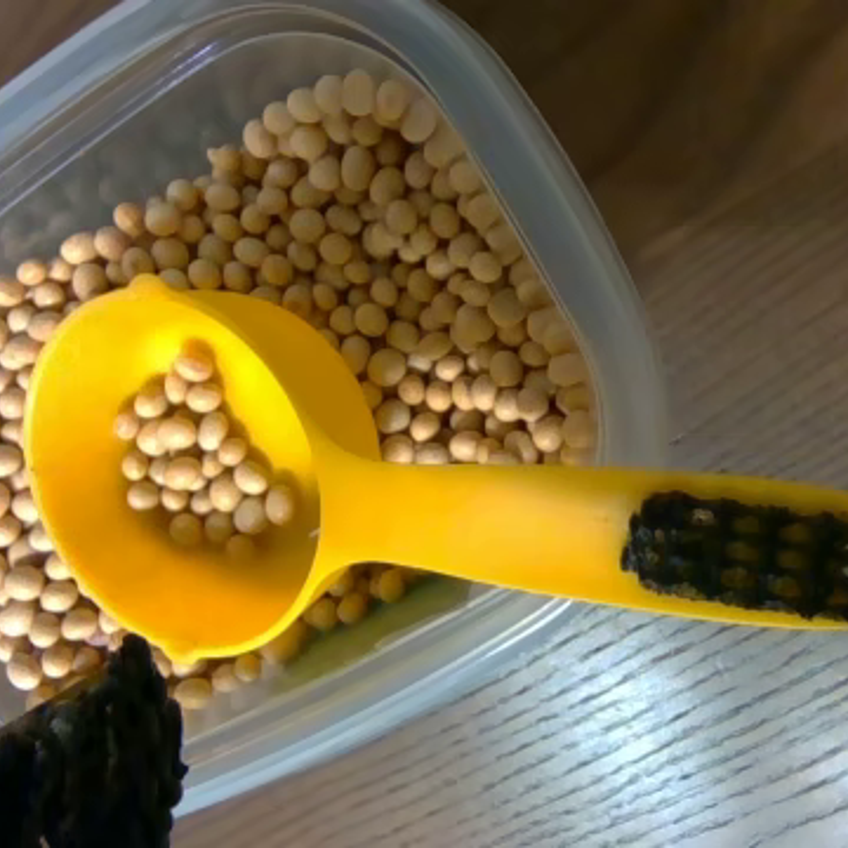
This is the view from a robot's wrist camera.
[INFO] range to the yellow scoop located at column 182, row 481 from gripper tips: 0.096 m.
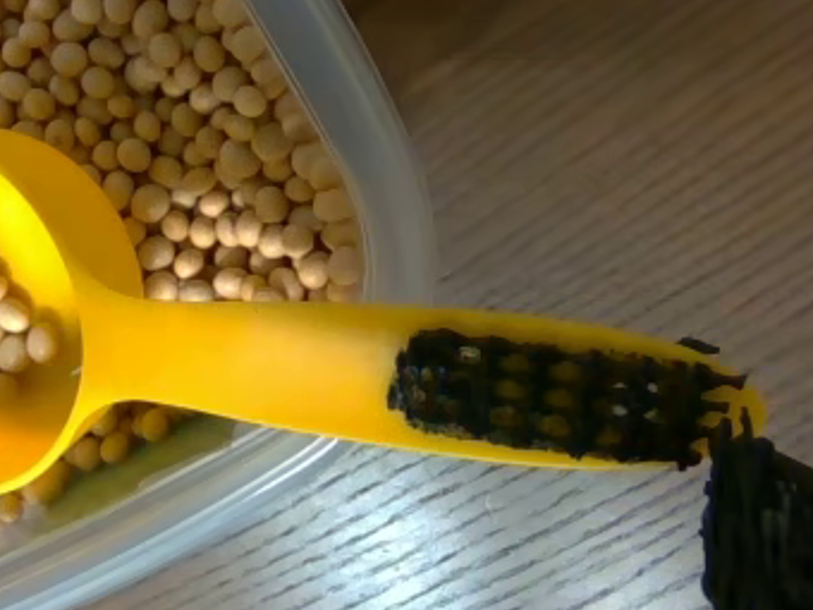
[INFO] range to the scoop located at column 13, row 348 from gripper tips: 0.081 m.
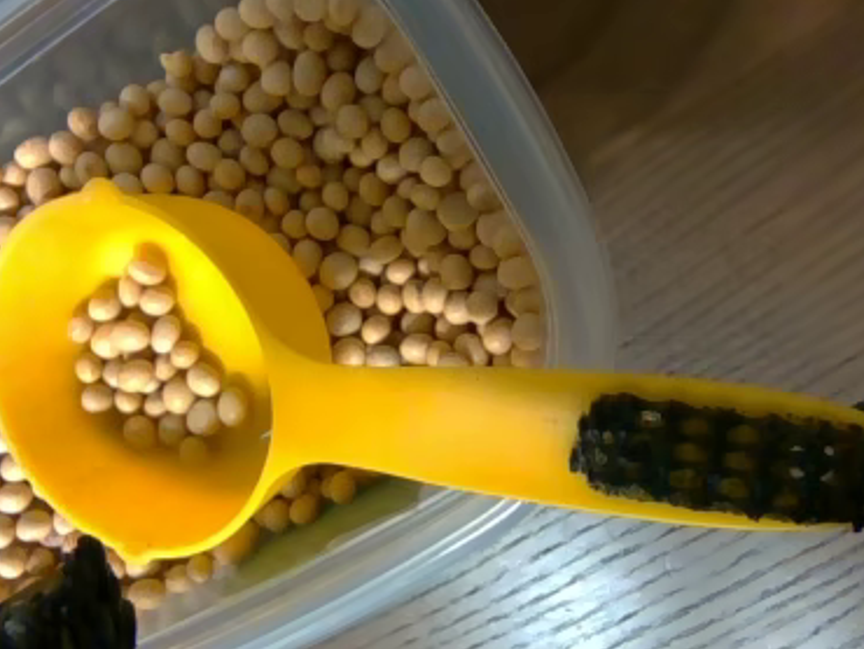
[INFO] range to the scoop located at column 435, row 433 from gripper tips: 0.030 m.
